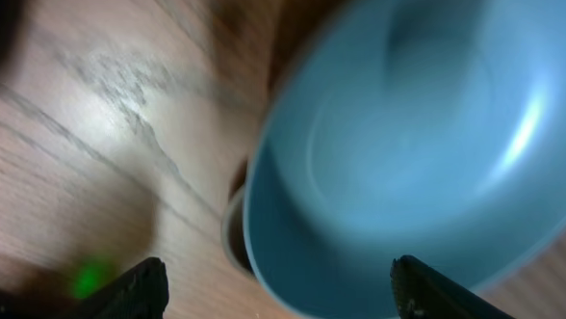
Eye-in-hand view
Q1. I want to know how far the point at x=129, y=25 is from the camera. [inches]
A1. ~5.5 in

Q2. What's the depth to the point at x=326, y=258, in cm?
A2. ~19.3 cm

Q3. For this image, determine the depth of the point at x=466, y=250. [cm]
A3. ~20.6 cm

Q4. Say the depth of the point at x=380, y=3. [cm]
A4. ~14.7 cm

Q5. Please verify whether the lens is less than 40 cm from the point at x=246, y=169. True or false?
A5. true

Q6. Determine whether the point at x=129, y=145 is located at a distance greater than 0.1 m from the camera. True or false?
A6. true

